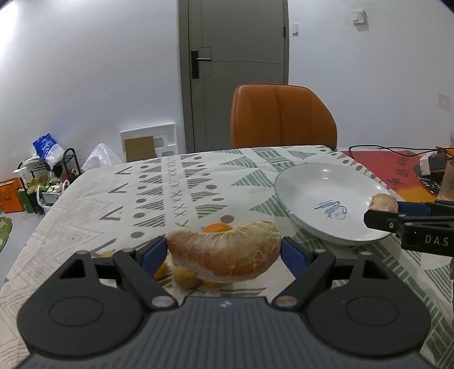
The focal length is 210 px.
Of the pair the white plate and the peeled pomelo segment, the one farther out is the white plate.
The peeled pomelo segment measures 35 mm across.
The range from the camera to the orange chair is 782 mm.
